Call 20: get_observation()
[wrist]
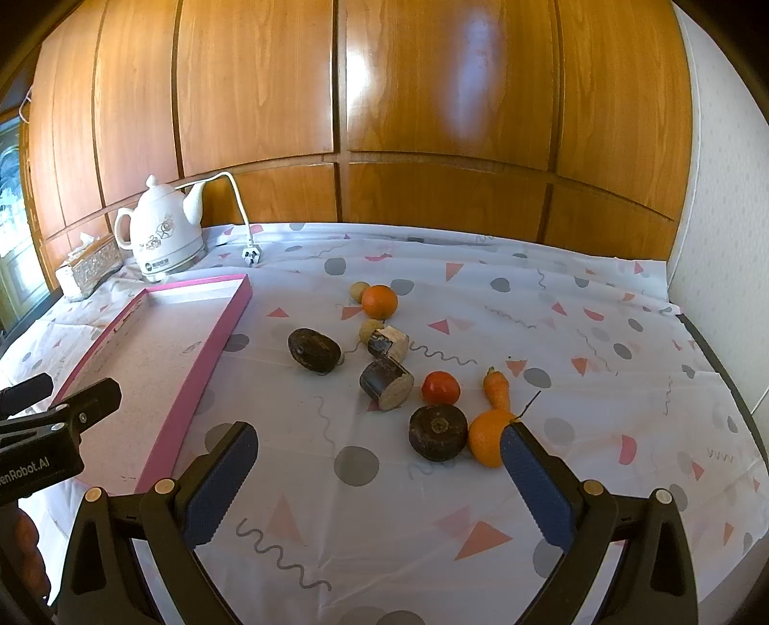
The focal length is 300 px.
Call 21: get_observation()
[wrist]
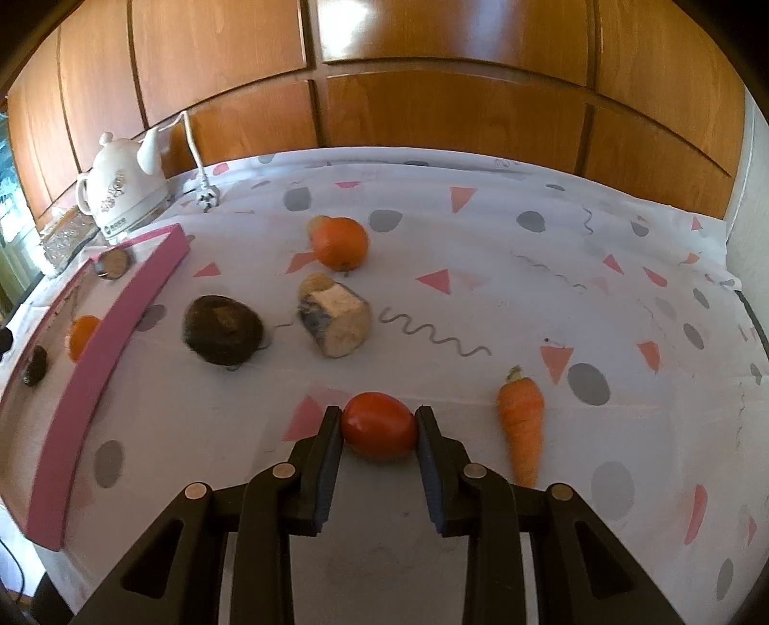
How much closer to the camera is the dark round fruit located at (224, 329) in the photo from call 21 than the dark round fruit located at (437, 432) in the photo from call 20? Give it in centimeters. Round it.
5
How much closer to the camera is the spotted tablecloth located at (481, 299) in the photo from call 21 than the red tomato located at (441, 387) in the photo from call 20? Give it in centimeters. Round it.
4
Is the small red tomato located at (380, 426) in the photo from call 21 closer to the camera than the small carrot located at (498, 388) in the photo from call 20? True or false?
true
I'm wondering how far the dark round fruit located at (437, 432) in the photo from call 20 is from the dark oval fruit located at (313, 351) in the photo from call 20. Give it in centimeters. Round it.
12
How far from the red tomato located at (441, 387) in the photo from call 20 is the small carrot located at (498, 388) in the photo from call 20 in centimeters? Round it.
5
